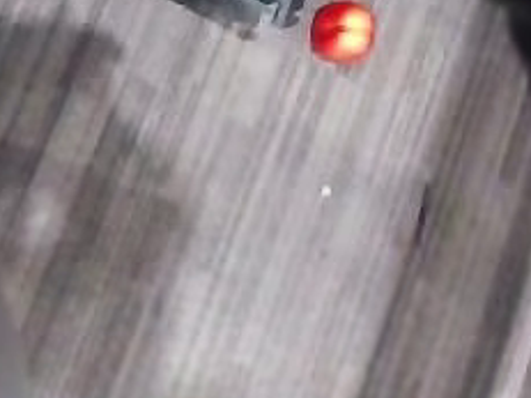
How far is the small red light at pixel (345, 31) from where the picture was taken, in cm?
Approximately 66.3 centimetres
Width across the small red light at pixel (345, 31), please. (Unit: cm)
Approximately 6.1 centimetres
